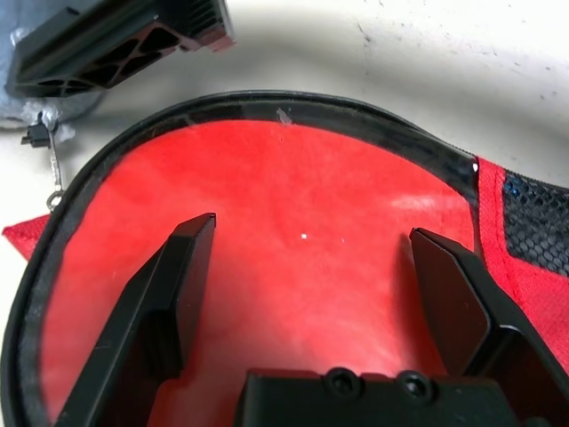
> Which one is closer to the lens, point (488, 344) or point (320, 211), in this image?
Point (488, 344).
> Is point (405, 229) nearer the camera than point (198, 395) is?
No
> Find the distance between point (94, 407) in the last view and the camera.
I'd say 58 mm.
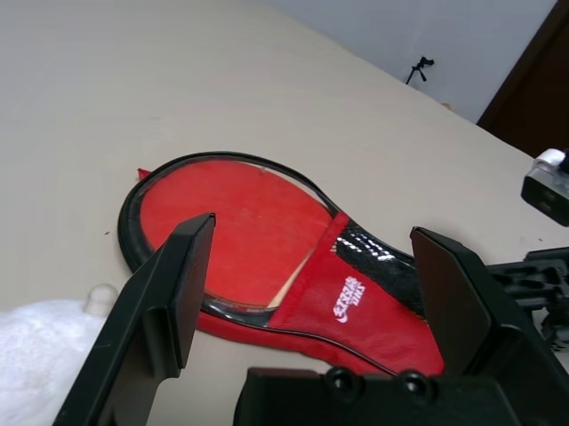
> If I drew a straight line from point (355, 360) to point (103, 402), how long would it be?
Around 197 mm, point to point.
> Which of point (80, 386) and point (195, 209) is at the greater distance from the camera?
The more distant is point (195, 209).
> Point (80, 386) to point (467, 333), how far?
Somewhere around 86 mm.
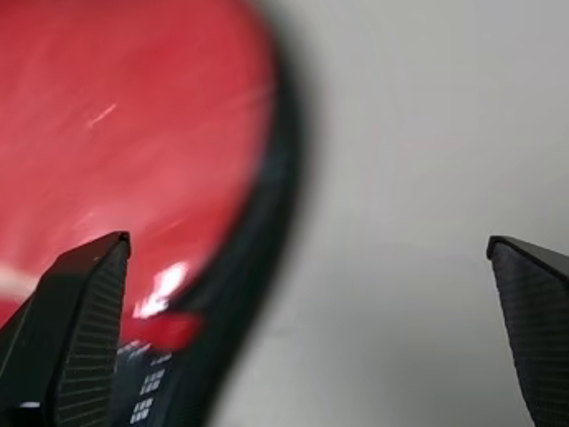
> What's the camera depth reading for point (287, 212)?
The camera is 262 mm from point (287, 212).
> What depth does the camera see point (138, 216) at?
That's 256 mm.
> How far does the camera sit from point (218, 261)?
Roughly 250 mm from the viewpoint.
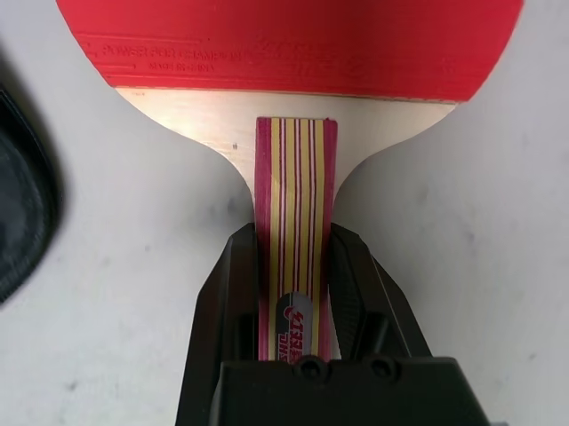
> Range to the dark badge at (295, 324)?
121 mm.
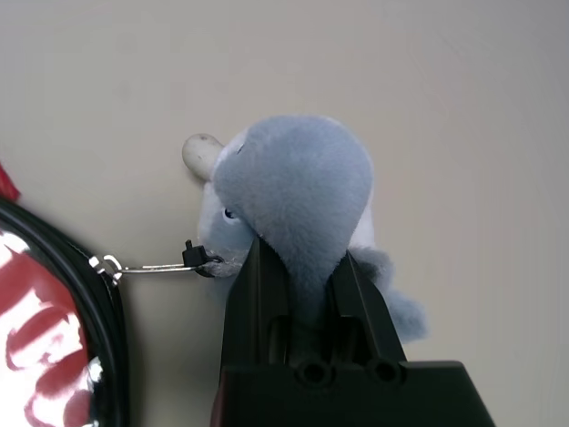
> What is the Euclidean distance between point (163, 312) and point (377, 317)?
roughly 94 mm
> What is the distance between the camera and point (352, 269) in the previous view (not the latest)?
Maybe 101 mm.
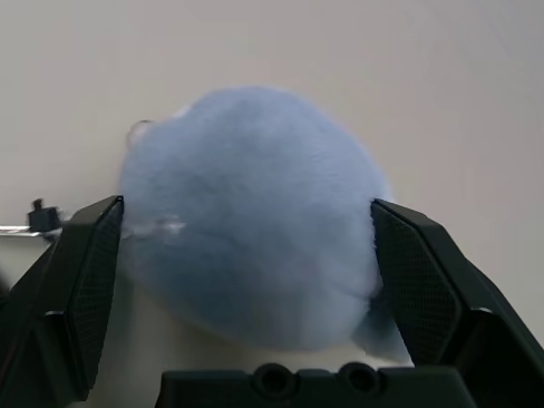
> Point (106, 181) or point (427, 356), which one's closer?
Point (427, 356) is nearer the lens.
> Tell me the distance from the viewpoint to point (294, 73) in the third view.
Roughly 277 mm.
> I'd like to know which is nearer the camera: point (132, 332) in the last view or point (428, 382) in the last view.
Point (428, 382) in the last view is nearer the lens.
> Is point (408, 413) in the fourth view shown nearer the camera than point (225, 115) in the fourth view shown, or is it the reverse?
Point (408, 413) in the fourth view shown.
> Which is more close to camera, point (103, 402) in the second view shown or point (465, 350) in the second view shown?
Point (103, 402) in the second view shown sits closer.
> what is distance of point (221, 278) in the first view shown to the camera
Roughly 127 mm from the viewpoint.
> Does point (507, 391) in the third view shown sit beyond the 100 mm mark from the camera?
Yes
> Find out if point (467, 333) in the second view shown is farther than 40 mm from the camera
Yes
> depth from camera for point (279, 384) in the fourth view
About 60 mm.
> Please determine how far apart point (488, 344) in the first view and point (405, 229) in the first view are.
Looks like 72 mm.
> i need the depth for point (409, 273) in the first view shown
It's 140 mm away.
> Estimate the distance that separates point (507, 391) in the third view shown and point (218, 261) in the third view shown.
That's roughly 116 mm.
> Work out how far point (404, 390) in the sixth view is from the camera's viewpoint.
It's roughly 65 mm from the lens.
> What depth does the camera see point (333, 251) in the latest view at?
It's 138 mm away.
